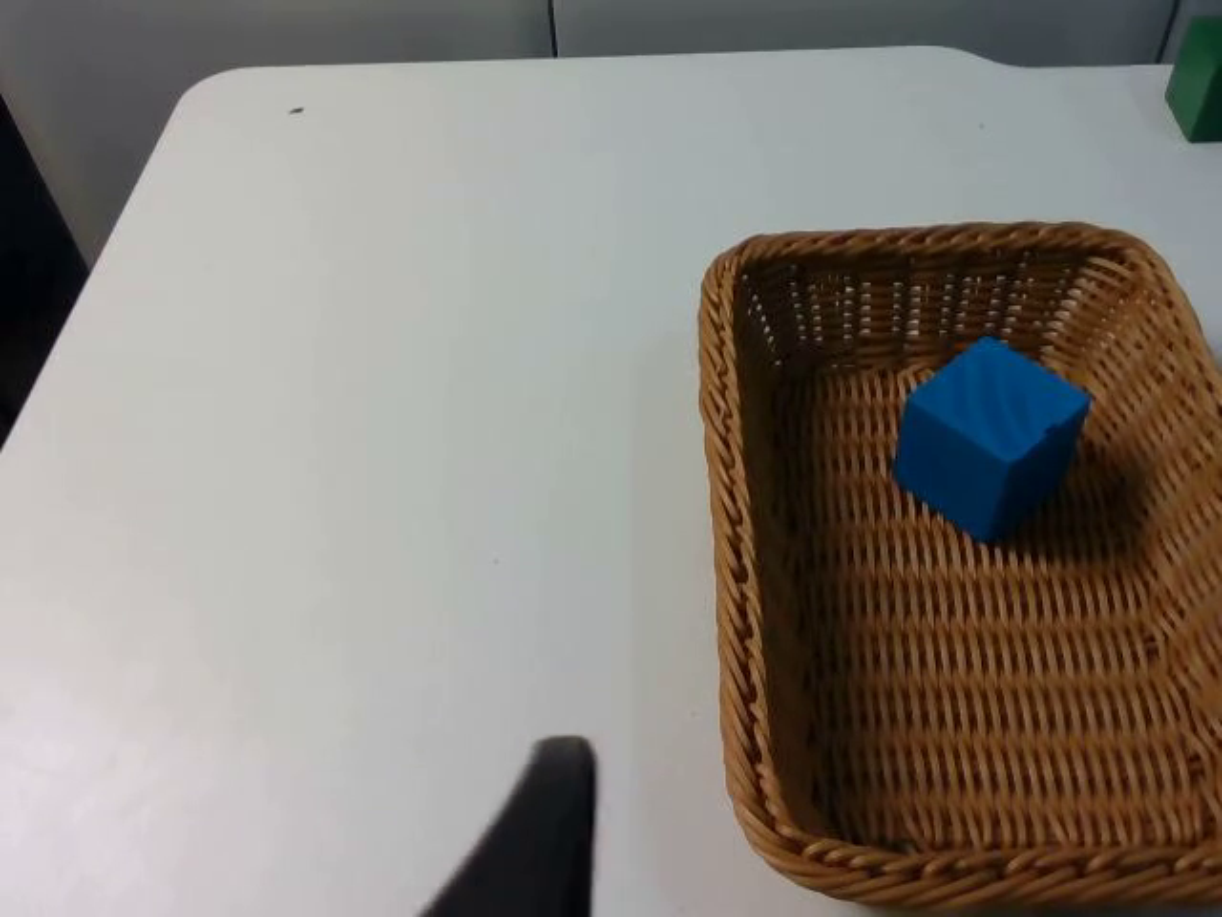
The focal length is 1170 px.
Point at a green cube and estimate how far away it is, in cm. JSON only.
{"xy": [1194, 90], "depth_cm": 65.8}
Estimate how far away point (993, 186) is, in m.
0.65
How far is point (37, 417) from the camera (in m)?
0.58
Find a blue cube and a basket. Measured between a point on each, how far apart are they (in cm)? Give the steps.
Blue cube: at (990, 428), depth ≈ 44.6 cm
Basket: at (965, 725), depth ≈ 42.8 cm
Difference in the image plane ≈ 10.9 cm
Depth difference = 44.6 − 42.8 = 1.8 cm
Total distance = √(difference in the image plane² + depth difference²) = √(10.9² + 1.8²) = 11.0 cm
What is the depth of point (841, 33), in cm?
80.1
